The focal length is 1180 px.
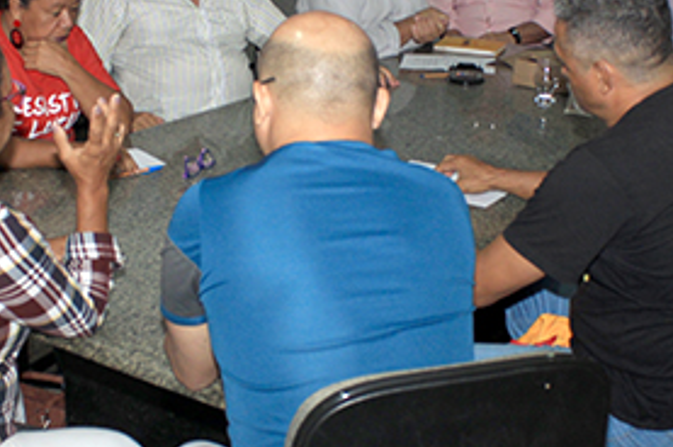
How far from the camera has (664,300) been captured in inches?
82.2

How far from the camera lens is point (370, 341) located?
1527 mm

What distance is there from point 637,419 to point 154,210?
1.06m

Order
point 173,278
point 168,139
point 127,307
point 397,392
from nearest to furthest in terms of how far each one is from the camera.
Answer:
1. point 397,392
2. point 173,278
3. point 127,307
4. point 168,139

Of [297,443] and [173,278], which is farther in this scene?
[173,278]

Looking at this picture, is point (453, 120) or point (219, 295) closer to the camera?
point (219, 295)

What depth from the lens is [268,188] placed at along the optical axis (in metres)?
1.53

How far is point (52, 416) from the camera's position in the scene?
2.72 meters

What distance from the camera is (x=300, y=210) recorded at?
1516mm

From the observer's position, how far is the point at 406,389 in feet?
4.45

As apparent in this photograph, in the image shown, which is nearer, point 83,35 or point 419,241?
point 419,241

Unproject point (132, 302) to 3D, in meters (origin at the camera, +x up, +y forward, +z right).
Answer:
(-0.14, 2.06, -0.36)

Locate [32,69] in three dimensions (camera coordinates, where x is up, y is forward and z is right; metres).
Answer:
(0.41, 3.09, -0.80)

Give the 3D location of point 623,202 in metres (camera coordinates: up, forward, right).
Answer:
(0.03, 1.98, 0.48)

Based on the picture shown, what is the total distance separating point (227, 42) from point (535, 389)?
2.47 m

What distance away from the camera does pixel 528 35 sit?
425 centimetres

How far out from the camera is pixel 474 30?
466cm

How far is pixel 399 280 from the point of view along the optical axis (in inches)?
60.9

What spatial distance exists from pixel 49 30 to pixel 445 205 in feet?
5.69

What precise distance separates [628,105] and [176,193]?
98 cm

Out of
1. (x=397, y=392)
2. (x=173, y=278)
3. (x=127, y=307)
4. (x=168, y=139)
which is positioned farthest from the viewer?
(x=168, y=139)

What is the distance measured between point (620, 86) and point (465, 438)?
3.34 feet

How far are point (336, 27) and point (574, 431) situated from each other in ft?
2.20
